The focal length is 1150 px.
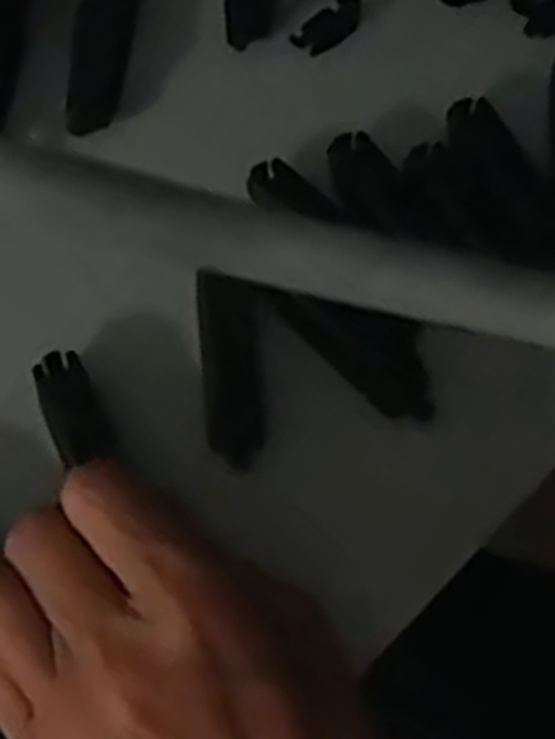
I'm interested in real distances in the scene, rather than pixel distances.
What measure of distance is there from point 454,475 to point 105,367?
114 mm

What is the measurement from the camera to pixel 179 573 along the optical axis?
10.88 inches

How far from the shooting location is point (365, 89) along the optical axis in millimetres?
428

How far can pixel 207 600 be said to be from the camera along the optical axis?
27.5cm

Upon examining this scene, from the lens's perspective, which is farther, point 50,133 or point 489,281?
point 50,133

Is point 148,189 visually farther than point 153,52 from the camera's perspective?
No

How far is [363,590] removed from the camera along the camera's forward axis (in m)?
0.36

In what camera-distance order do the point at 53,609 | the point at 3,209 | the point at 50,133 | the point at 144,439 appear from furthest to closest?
the point at 50,133
the point at 144,439
the point at 53,609
the point at 3,209

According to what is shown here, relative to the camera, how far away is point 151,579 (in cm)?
27.7

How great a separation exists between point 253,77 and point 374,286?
183 millimetres

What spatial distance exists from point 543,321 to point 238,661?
10.4cm

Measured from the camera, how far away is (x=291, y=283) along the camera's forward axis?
268mm

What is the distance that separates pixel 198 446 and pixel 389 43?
7.00 inches

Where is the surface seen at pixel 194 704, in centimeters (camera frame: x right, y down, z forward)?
(-2.0, 7.5, 27.3)

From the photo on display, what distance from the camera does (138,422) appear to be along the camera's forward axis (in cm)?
36.7

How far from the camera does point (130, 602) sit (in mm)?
280

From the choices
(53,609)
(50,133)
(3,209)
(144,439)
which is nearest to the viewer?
(3,209)

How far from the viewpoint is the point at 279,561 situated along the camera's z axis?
36.1 centimetres

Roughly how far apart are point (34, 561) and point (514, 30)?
281mm

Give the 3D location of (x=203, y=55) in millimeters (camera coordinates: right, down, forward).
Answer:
(-28, -120, 427)

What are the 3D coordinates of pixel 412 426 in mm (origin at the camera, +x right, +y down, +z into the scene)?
(42, 17, 376)

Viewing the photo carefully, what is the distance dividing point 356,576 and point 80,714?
0.365 feet

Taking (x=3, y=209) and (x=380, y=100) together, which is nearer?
(x=3, y=209)
